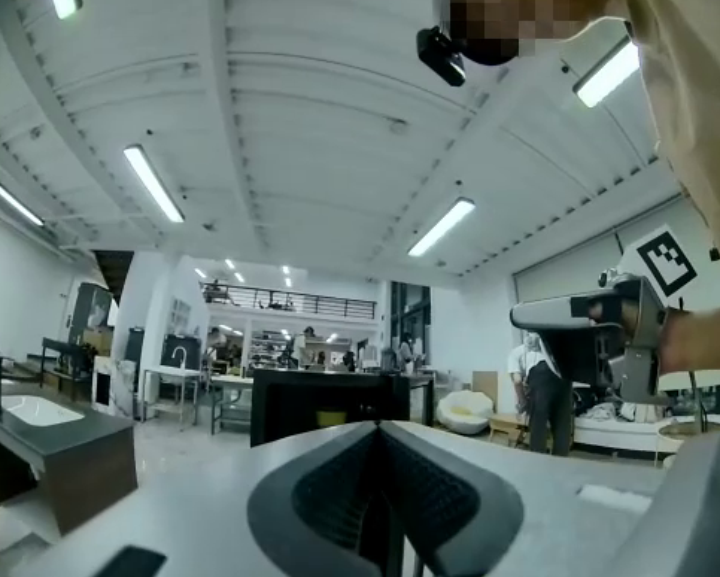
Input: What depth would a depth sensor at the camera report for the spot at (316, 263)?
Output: 386 centimetres
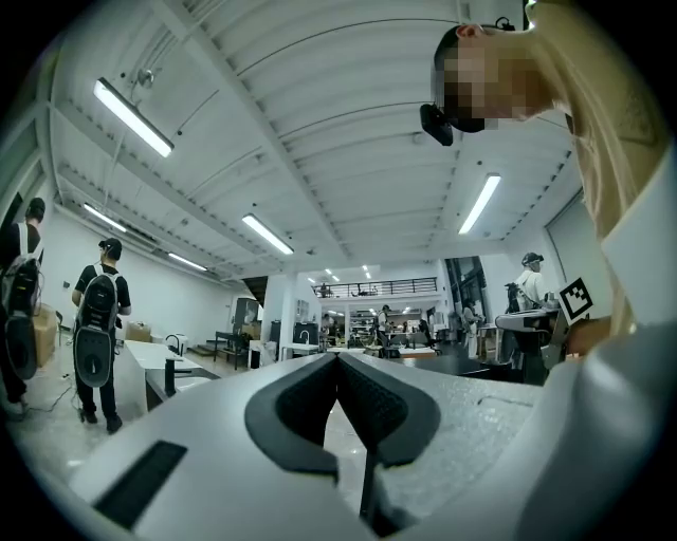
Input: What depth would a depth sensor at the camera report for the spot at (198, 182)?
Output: 163 centimetres
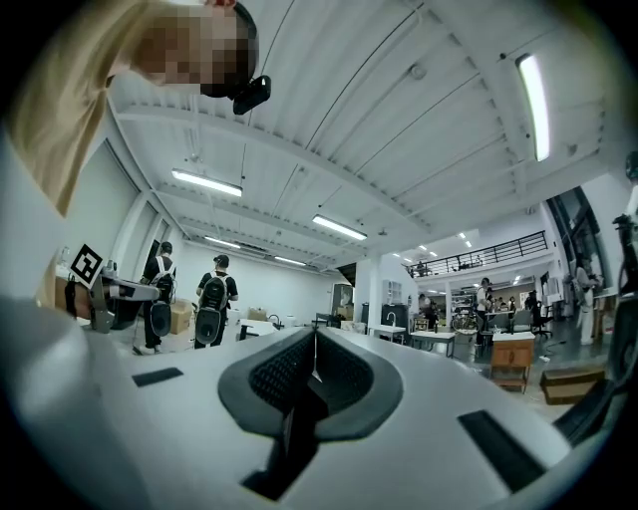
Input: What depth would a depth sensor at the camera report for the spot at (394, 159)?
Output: 159 centimetres
